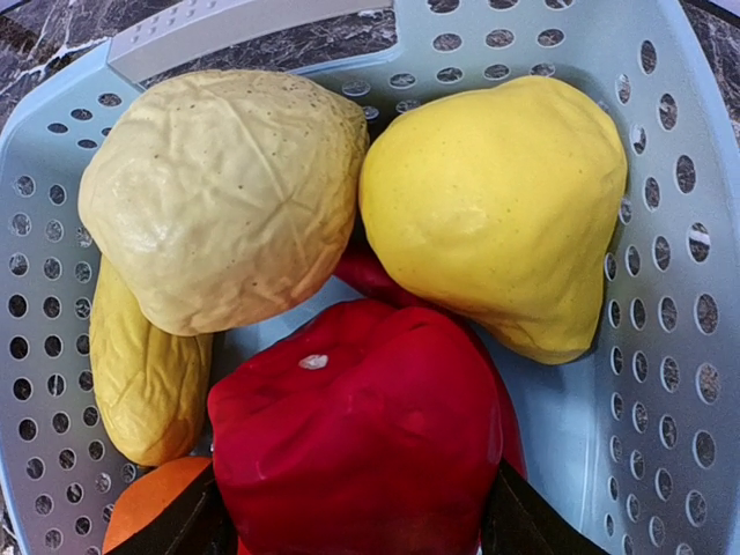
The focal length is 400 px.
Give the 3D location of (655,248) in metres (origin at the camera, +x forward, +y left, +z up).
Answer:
(0.080, -0.074, 0.008)

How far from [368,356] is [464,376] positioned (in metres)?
0.021

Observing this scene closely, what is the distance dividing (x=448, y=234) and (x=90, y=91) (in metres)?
0.113

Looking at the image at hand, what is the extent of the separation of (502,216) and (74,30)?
1.144 feet

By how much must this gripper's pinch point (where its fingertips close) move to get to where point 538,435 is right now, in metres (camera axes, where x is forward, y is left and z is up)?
(0.033, -0.065, -0.005)

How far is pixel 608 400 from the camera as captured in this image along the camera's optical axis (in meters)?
0.110

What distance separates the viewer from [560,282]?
85 mm

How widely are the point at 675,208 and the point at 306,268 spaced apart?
0.088 m

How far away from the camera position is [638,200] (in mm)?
84

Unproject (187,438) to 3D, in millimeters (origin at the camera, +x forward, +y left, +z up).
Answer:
(134, 66, -62)

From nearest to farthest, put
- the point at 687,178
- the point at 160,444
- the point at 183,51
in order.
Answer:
the point at 687,178 → the point at 183,51 → the point at 160,444

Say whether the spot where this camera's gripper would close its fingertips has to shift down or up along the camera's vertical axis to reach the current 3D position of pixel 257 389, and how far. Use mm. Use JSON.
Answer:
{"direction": "up", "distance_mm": 27}

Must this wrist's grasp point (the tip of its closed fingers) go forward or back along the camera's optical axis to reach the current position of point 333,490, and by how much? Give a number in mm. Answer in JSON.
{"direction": "back", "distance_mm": 26}

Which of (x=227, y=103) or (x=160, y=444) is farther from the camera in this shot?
(x=160, y=444)

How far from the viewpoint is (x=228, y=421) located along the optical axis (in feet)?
0.251

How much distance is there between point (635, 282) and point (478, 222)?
0.055 metres

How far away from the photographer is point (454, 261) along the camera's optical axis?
0.083m

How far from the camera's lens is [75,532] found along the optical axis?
105mm

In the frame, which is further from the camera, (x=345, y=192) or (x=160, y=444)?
(x=160, y=444)

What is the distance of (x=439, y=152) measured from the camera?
7.9 cm

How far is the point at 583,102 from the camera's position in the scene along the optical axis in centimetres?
7.8

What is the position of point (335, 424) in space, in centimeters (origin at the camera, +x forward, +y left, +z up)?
(6.9, 0.4, -2.7)

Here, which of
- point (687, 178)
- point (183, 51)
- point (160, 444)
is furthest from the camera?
point (160, 444)

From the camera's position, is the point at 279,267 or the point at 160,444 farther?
the point at 160,444

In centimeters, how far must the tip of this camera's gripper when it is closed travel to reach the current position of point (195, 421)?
7.7

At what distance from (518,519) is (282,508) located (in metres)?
0.049

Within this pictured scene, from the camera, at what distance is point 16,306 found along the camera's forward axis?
0.340 feet
